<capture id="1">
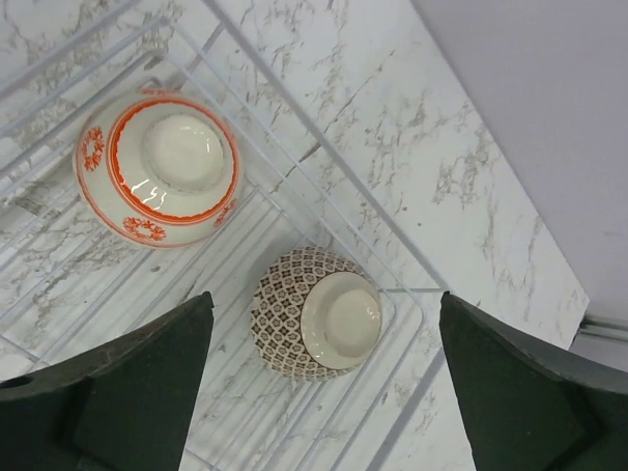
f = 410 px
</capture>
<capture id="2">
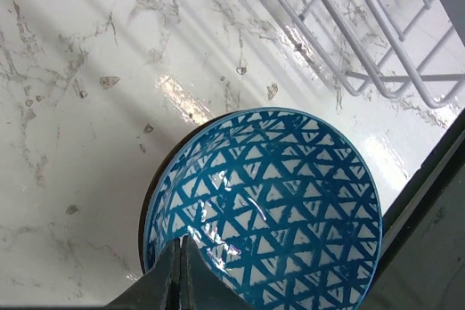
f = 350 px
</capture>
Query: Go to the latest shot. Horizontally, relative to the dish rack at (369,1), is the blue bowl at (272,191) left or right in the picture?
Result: left
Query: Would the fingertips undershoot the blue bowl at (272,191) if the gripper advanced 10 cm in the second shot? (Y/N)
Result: N
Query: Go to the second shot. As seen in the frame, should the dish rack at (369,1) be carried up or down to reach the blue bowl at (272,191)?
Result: down
